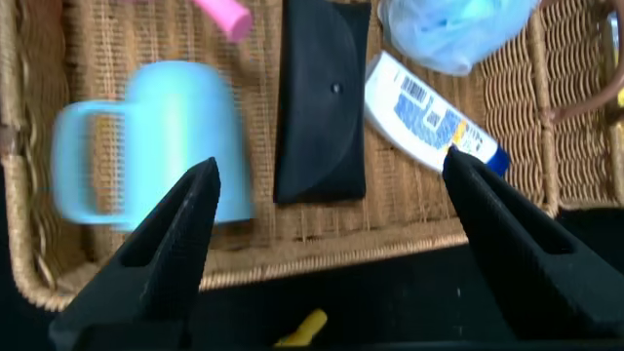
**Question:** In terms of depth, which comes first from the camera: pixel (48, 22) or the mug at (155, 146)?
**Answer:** mug at (155, 146)

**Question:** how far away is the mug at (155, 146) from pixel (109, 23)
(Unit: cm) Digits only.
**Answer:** 13.6

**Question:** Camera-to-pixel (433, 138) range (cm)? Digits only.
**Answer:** 28.0

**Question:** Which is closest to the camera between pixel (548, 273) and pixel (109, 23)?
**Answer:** pixel (548, 273)

